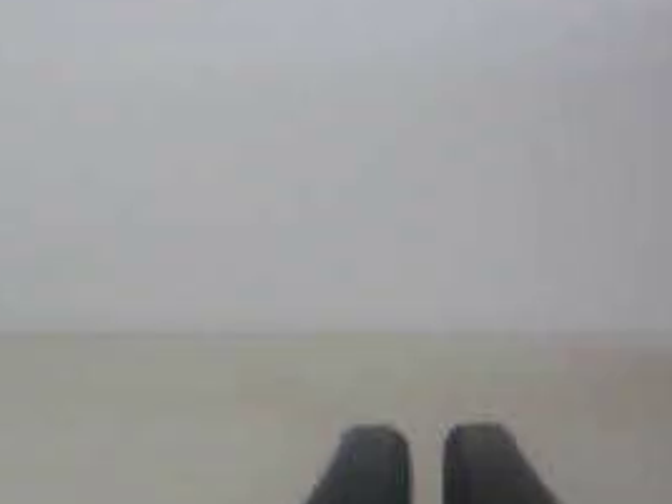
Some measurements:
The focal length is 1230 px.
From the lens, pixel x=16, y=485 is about 565 millimeters away.
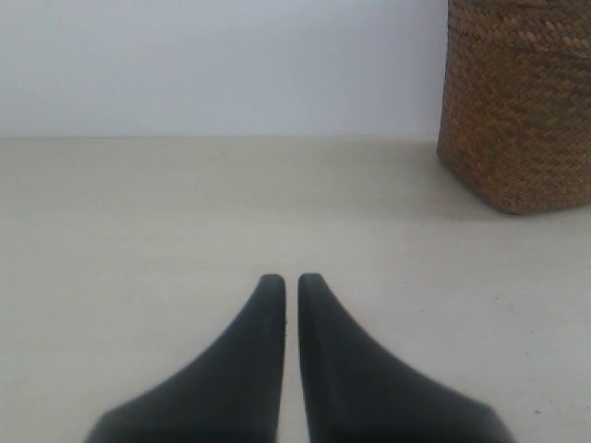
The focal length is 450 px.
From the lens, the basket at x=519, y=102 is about 434 millimeters away.
